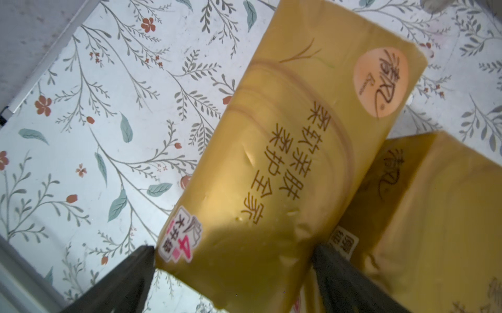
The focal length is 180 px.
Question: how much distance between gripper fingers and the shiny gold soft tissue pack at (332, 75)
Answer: 9.7 cm

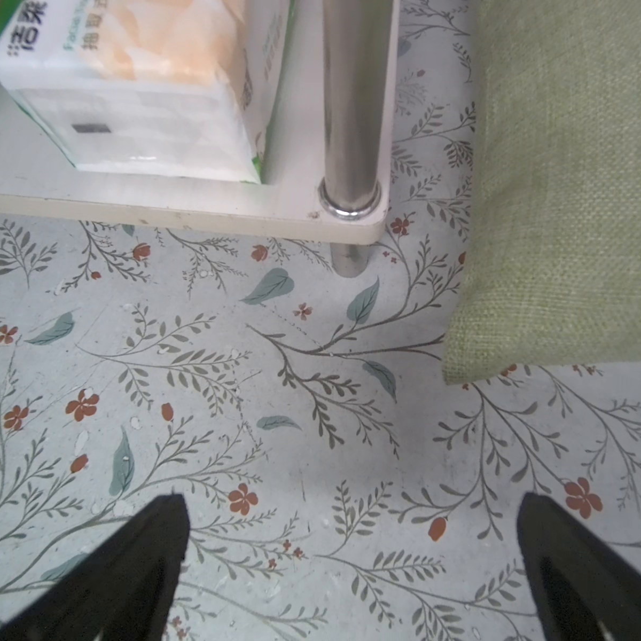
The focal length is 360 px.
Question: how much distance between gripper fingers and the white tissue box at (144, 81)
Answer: 15.3 cm

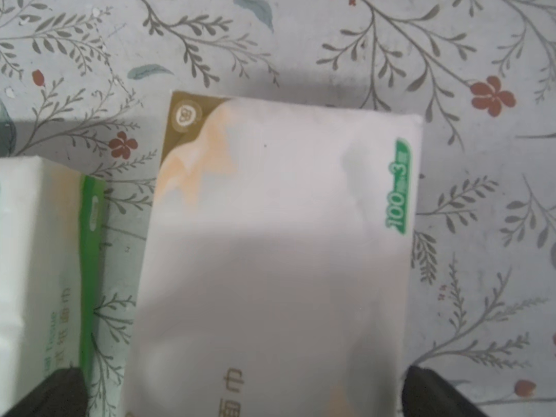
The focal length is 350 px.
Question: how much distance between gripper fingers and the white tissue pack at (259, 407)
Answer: 0.6 cm

